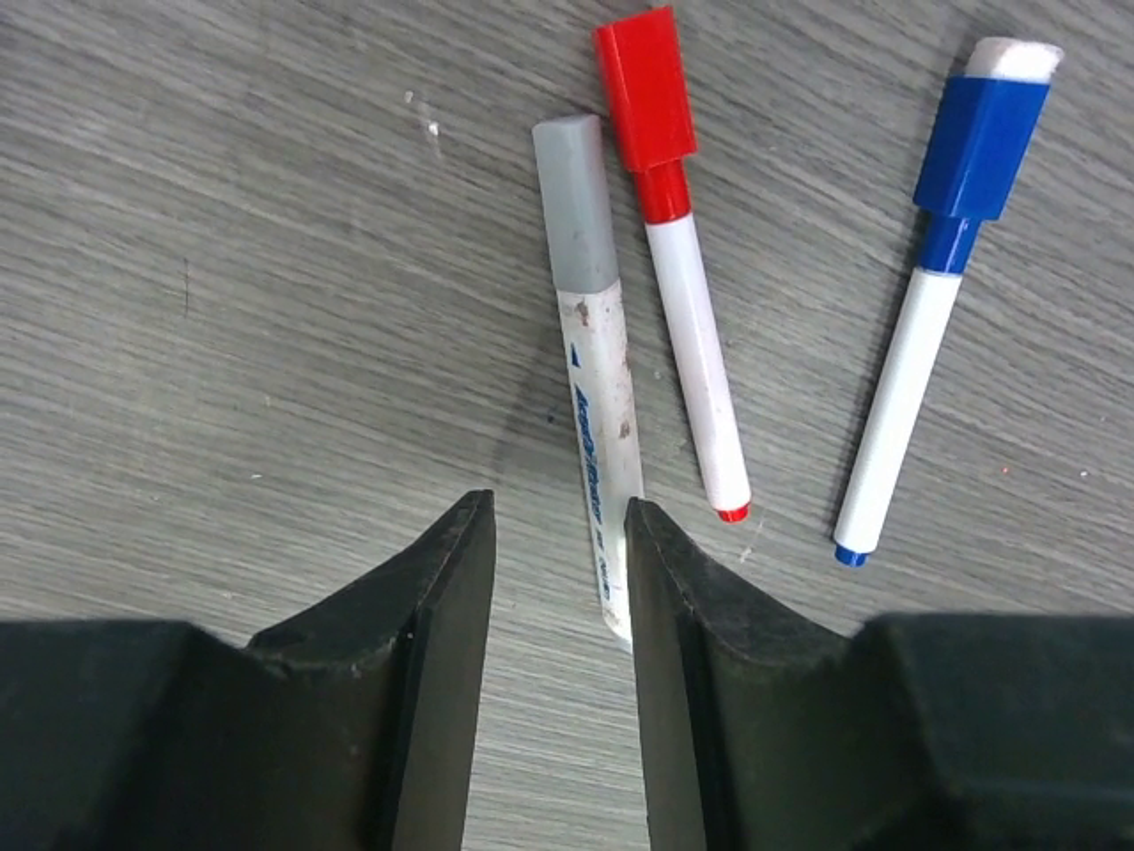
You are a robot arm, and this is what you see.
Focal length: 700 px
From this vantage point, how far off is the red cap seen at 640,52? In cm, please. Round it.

roughly 11 centimetres

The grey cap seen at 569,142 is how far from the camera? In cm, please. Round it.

roughly 12 centimetres

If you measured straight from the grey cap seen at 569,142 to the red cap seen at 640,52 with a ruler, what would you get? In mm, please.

roughly 18 millimetres

